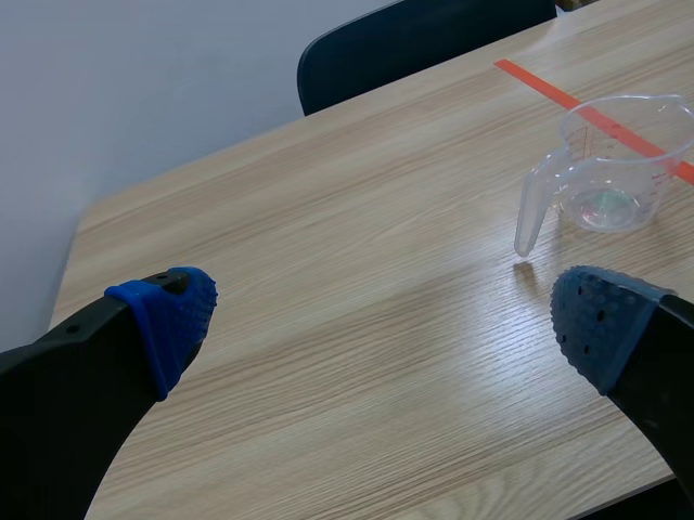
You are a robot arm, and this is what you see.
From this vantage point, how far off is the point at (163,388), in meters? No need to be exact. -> Close to 0.09 m.
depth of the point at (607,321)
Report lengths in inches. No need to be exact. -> Estimated at 3 in.
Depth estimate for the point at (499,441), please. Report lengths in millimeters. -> 290 mm from the camera.
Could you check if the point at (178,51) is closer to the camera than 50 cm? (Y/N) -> N
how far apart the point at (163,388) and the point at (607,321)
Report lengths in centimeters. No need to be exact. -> Straight line: 10 cm.
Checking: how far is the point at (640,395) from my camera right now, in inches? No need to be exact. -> The camera is 3 in from the point at (640,395).
